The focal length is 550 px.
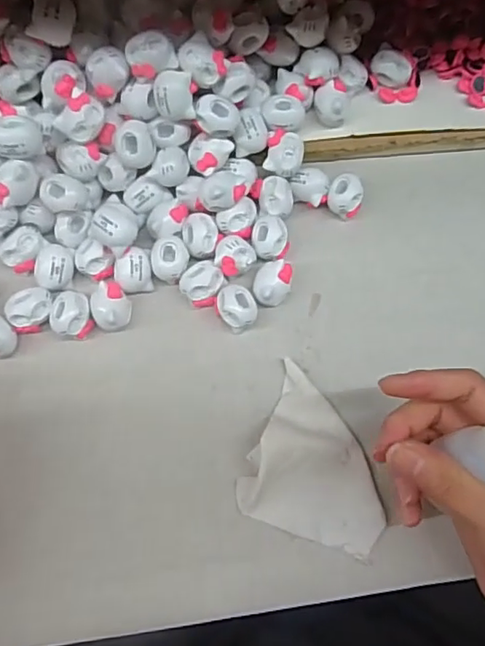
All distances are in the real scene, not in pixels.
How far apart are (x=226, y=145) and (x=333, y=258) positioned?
9.2 cm

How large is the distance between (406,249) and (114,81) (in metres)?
0.19

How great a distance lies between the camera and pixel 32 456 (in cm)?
30.6

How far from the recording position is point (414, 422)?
0.26 metres

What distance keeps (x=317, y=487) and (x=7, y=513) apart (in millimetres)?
161

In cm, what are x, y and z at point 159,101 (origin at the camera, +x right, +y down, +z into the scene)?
(-4.5, -12.2, 29.8)

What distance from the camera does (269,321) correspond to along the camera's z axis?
0.32 metres

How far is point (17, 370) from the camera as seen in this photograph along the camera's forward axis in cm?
31.3

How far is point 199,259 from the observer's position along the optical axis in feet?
1.05

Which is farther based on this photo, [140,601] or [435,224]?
[435,224]

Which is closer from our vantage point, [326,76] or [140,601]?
[140,601]

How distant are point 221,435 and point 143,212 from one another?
13.8cm

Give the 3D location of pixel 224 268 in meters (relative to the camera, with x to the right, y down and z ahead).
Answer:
(-0.010, -0.032, 0.311)

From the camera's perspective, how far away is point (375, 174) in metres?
0.34

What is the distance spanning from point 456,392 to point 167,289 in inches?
6.68

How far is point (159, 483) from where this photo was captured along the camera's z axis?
0.30m

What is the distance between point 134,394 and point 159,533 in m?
0.07

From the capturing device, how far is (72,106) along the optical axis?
29.3cm

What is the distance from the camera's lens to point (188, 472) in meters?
0.30

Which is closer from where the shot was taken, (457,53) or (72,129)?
(72,129)

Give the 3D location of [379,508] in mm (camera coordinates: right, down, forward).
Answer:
(72, 96, 291)
